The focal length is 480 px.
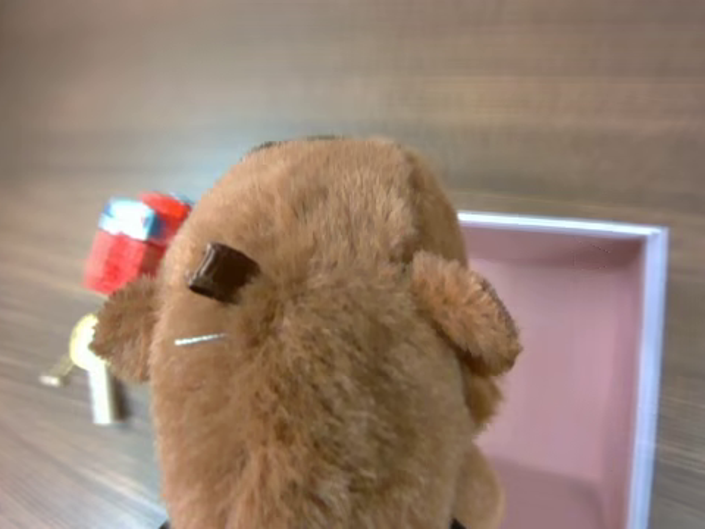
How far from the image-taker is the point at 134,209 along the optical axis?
360 millimetres

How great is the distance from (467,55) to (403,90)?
0.056m

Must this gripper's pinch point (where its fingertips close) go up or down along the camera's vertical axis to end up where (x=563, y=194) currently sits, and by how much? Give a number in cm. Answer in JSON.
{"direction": "up", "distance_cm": 8.2}

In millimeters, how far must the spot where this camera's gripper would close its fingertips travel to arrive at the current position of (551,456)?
255

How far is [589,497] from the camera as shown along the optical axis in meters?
0.289

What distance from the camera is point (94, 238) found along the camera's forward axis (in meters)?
0.458

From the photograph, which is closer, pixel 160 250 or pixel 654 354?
pixel 654 354

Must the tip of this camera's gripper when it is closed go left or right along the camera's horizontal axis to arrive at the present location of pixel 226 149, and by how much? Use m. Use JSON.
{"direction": "left", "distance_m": 0.110}

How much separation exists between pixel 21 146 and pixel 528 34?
0.541 m

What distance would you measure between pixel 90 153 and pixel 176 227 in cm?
18.8

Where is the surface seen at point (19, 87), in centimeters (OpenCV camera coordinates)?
(-40.4, -21.5, 55.1)

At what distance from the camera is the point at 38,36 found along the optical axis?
0.563 m

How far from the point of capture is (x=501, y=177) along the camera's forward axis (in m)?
0.349

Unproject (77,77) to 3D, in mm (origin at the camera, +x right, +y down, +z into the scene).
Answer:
(-314, -214, 522)

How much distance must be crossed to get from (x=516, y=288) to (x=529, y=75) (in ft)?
0.530

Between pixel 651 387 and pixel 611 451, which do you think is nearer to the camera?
pixel 651 387

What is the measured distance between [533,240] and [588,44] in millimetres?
178

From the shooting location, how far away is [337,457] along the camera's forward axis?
2.56 inches

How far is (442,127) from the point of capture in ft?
1.217

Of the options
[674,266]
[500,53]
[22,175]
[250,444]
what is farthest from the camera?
[22,175]

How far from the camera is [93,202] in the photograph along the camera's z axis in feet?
1.539

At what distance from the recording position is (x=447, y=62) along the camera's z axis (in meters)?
0.382

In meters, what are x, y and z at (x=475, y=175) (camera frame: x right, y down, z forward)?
(0.090, -0.065, 0.355)

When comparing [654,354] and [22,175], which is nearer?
[654,354]

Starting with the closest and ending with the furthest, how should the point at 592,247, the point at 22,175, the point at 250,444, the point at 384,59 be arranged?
the point at 250,444, the point at 592,247, the point at 384,59, the point at 22,175

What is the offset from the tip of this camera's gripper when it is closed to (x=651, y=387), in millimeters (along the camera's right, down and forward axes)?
(139, 20, 125)

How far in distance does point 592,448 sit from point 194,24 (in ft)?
1.669
